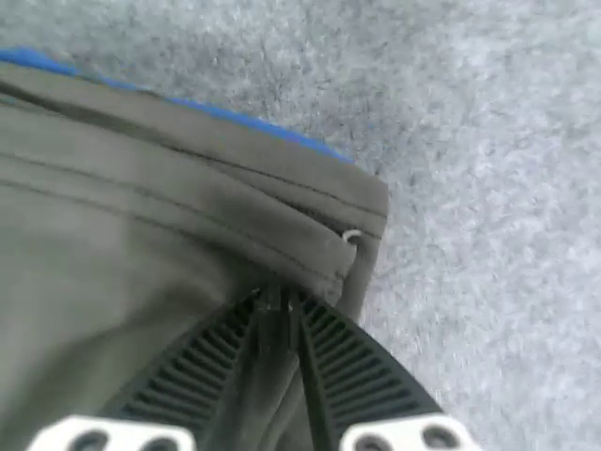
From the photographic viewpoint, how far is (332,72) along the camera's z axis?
0.16 meters

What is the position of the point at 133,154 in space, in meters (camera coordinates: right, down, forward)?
(-0.055, -0.022, 0.134)

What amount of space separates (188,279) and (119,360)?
0.111 ft

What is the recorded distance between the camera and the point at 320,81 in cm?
16.3

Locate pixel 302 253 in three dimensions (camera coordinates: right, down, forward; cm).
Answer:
(-0.2, 0.9, 14.5)

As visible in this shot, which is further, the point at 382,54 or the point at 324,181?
the point at 382,54

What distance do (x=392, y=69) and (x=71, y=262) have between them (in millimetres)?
135

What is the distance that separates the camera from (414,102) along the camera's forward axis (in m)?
0.17

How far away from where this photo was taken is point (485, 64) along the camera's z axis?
176mm

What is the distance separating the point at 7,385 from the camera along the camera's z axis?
0.13 metres

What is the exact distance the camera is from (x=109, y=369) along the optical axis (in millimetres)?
138

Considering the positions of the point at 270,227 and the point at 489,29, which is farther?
the point at 489,29

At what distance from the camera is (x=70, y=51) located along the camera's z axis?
146mm

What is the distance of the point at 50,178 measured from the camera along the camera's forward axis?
13.1cm

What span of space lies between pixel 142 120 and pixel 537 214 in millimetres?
164

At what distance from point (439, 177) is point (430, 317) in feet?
0.19

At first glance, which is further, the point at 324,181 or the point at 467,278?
the point at 467,278

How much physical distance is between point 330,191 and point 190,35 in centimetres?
7.6

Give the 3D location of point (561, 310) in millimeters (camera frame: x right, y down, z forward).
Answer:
(113, 38, 192)

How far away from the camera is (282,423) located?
5.73 inches

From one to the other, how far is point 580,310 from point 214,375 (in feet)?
0.58
